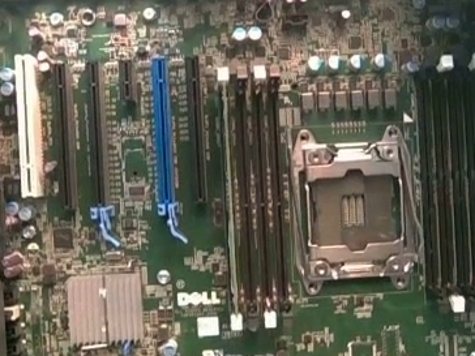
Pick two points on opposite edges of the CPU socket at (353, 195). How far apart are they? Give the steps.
Actual size ~ 8.5 cm
Opposite edges: (350, 142), (358, 278)
Apparent size = sqrt((358 - 350)**2 + (278 - 142)**2) = 136 px
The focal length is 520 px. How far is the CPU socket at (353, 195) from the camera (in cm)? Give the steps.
Distance from the camera = focal length * actual size / apparent size = 520 * 8.5 / 136 = 32.5 cm
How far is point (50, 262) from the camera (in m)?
0.32
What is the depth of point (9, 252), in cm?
32.2
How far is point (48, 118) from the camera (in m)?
0.32
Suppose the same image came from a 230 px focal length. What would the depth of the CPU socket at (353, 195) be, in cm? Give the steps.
Distance from the camera = focal length * actual size / apparent size = 230 * 8.5 / 136 = 14.4 cm
